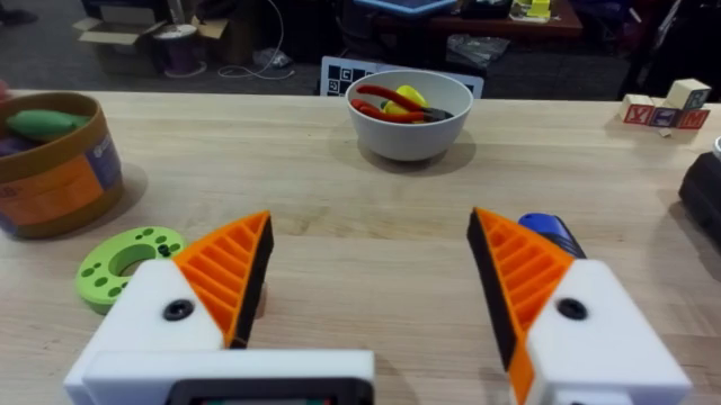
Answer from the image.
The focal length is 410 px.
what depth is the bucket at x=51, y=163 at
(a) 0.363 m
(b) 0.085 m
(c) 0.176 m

a

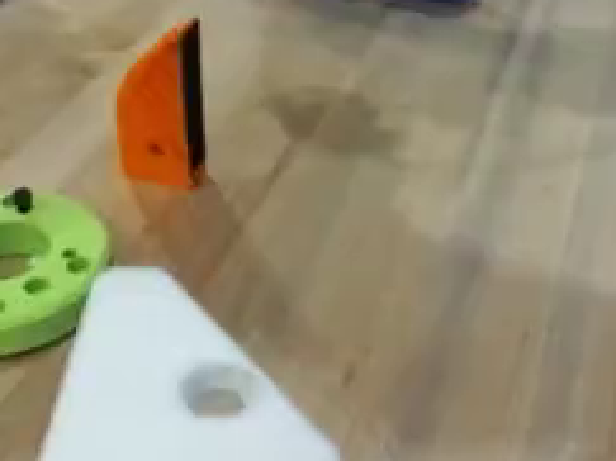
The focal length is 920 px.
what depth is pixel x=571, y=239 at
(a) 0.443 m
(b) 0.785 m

a

